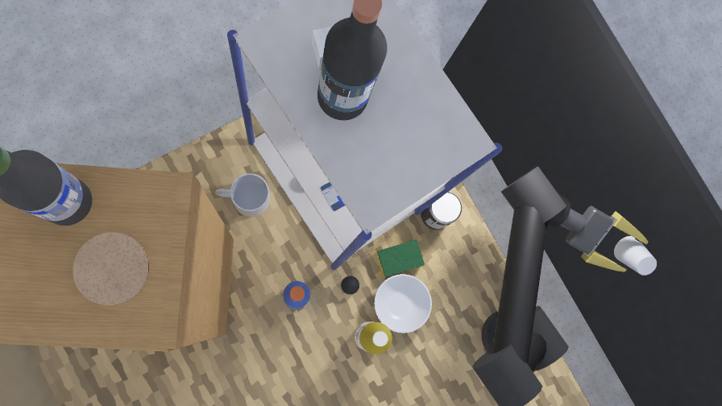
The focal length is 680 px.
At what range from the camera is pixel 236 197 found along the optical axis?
157.8 centimetres

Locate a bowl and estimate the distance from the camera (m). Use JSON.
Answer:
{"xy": [403, 303], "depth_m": 1.581}

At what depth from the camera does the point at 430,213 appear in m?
1.524

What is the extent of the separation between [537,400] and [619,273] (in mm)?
508

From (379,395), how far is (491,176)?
1.008 meters

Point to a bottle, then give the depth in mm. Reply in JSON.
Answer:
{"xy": [296, 295], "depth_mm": 1381}

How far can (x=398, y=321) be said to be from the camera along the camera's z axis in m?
1.566

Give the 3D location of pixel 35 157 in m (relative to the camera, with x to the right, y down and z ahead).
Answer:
(-0.325, -0.046, 0.678)

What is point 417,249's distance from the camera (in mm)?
1571

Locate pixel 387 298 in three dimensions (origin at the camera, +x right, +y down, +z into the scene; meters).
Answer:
(0.063, 0.222, 1.578)

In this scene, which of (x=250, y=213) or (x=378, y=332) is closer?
(x=378, y=332)

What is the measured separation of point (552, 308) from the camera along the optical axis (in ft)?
7.390

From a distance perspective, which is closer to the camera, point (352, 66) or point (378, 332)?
point (352, 66)

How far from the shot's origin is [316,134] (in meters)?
0.989

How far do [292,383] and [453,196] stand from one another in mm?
555

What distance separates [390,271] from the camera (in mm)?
1555

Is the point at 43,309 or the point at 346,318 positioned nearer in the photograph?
the point at 43,309

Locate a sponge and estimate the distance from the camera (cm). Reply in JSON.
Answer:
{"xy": [400, 258], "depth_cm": 156.3}

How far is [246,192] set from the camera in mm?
1583

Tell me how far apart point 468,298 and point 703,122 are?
1.376 metres
